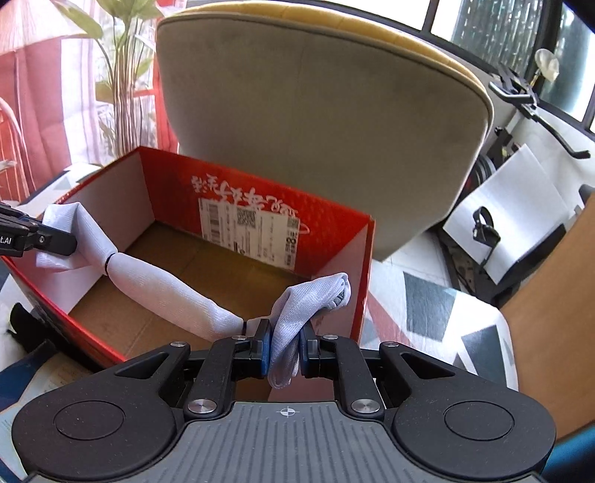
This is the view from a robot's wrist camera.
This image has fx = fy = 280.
1. Let me know the depth of point column 304, row 333.
4.4 inches.
2. Is point column 142, row 288 more than 3 inches from where the picture was taken?
Yep.
3. In this picture, how far from the camera is point column 248, row 170?
14.2 inches.
